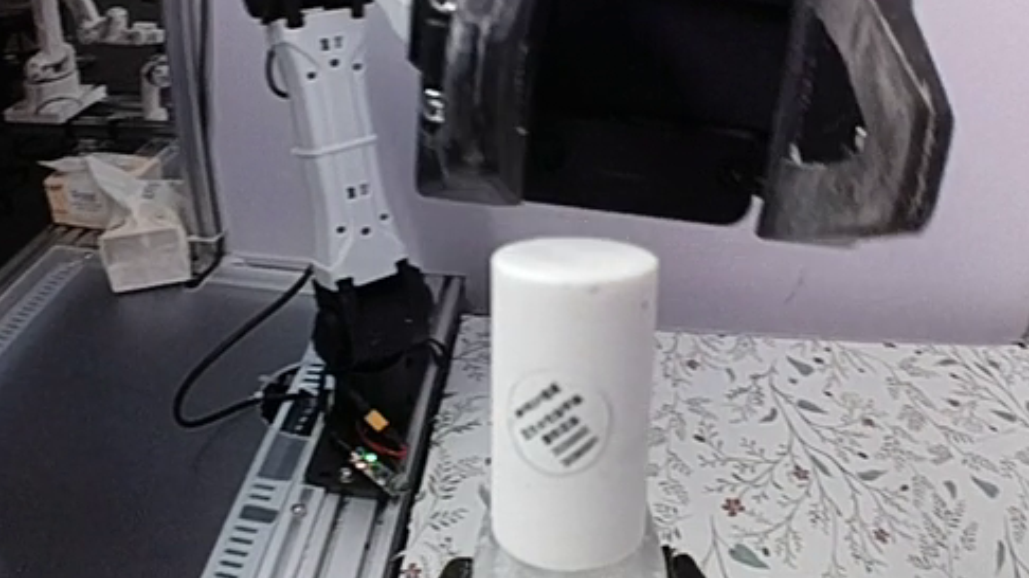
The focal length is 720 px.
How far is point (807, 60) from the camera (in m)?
0.126
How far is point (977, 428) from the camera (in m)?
0.612
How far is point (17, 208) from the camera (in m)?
2.305
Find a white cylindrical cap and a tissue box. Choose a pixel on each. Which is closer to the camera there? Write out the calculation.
White cylindrical cap: at (574, 301), depth ≈ 5.9 cm
Tissue box: at (77, 200), depth ≈ 79.1 cm
Comparison: 5.9 < 79.1
Answer: white cylindrical cap
